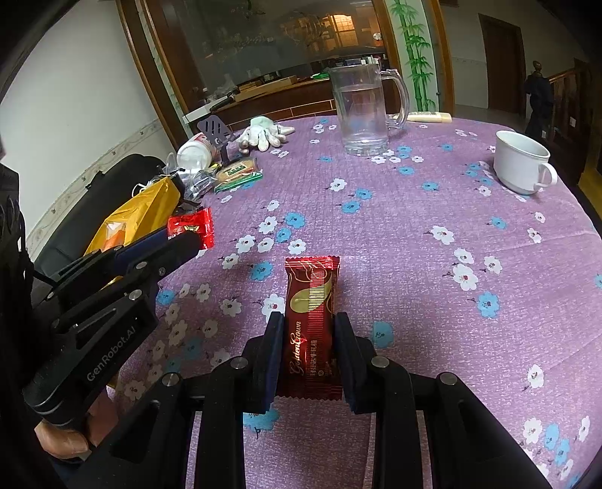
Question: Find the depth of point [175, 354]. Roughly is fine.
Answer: 7 inches.

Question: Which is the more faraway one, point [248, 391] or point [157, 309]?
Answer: Point [157, 309].

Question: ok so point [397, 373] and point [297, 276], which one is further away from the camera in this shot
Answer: Point [297, 276].

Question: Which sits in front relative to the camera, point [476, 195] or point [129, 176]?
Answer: Point [476, 195].

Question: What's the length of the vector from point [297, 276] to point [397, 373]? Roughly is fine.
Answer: 3 inches.

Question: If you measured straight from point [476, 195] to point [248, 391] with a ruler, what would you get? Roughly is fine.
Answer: 11 inches.

